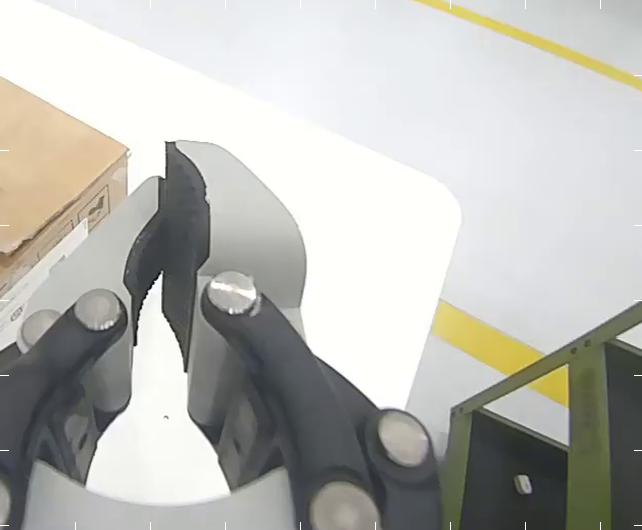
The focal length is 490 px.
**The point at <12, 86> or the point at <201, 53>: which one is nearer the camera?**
Looks like the point at <12, 86>.

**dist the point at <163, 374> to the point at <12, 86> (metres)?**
The distance is about 0.27 m.

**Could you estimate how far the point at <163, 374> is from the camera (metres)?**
It's roughly 0.41 m from the lens.

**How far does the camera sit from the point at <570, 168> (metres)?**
The camera is 1.77 m from the point at <570, 168>.

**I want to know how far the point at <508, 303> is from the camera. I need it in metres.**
I'd say 1.41 m.

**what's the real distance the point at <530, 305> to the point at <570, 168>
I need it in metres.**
About 0.60 m apart.

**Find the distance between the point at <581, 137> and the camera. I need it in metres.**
Its depth is about 1.88 m.

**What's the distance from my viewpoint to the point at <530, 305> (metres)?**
Somewhere near 1.43 m.

